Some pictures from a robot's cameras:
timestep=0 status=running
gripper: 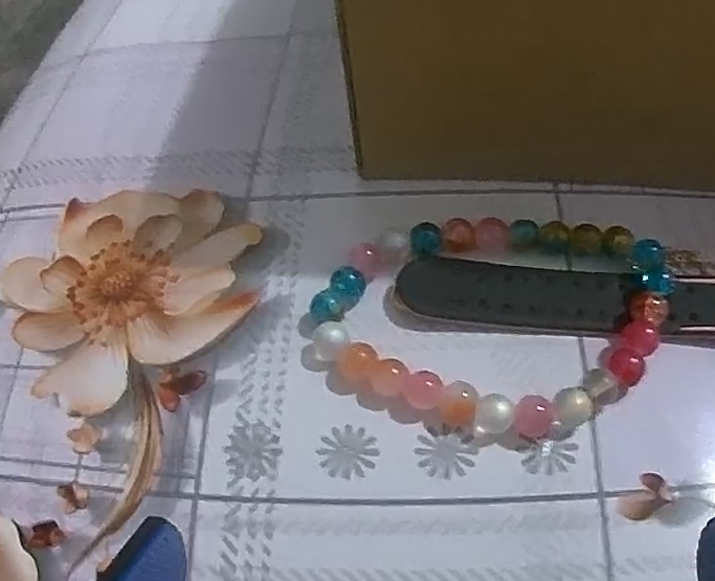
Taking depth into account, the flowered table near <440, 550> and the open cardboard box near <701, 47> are 14.2 cm apart.
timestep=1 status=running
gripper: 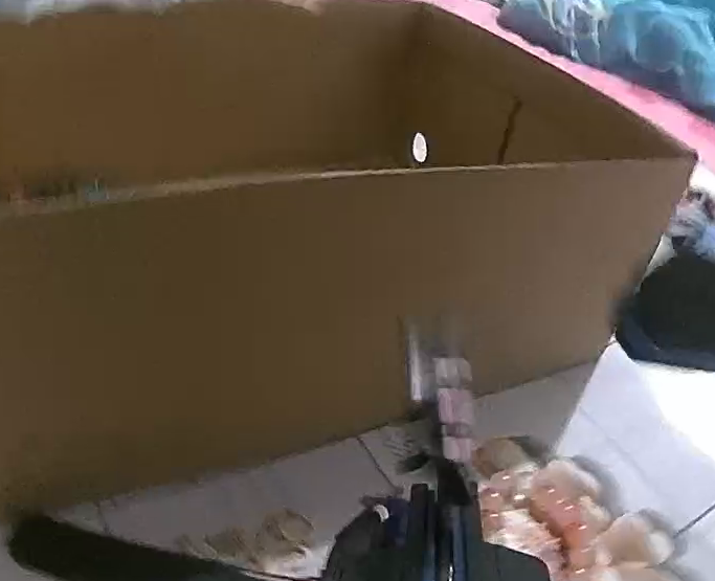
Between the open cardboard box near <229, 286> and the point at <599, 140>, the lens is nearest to the open cardboard box near <229, 286>.
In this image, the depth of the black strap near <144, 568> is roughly 17.6 cm.
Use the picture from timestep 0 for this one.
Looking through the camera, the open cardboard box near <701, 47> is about 14.1 cm away.
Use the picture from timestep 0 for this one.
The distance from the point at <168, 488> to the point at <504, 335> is 9.6 cm.
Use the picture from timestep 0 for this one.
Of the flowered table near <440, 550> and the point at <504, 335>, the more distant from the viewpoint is the point at <504, 335>.
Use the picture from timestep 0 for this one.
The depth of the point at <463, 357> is 16.5 cm.
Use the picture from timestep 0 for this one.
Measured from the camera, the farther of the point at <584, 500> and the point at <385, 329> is the point at <385, 329>.
